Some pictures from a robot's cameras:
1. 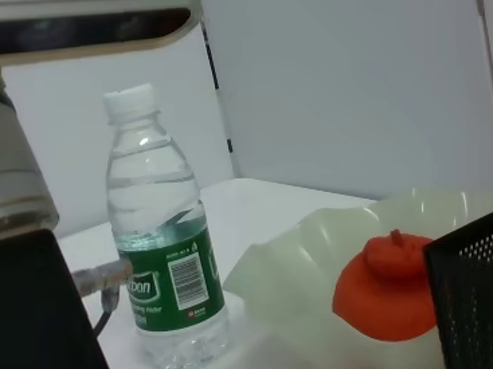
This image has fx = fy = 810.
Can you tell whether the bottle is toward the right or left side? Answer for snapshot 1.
left
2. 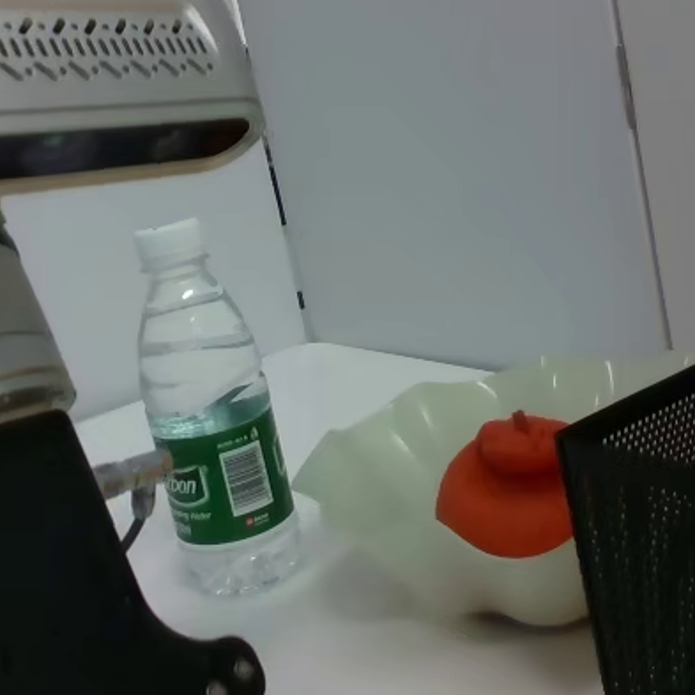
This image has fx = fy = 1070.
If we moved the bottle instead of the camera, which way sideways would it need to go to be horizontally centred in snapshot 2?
right
